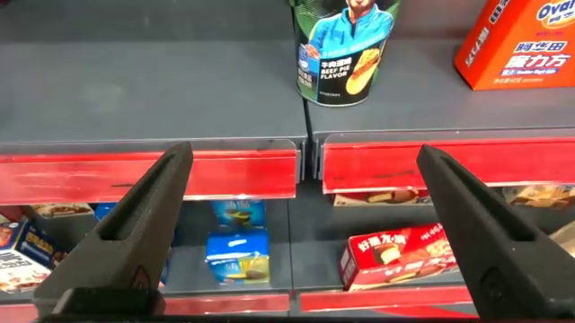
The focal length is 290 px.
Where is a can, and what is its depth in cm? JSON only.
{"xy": [344, 27], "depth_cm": 18.5}
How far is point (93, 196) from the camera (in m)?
0.221
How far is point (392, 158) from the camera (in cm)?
21.4
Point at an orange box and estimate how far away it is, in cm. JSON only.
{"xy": [516, 53], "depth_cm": 21.9}
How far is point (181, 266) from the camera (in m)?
0.543
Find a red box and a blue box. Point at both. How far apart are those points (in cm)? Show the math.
Red box: pixel (393, 256), depth ≈ 45.3 cm
Blue box: pixel (238, 249), depth ≈ 43.8 cm
Gap in the image plane ≈ 23.8 cm
Depth gap = 45.3 - 43.8 = 1.5 cm
Total distance = sqrt(gap in the image plane^2 + depth gap^2) = sqrt(23.8^2 + 1.5^2) = 23.8 cm
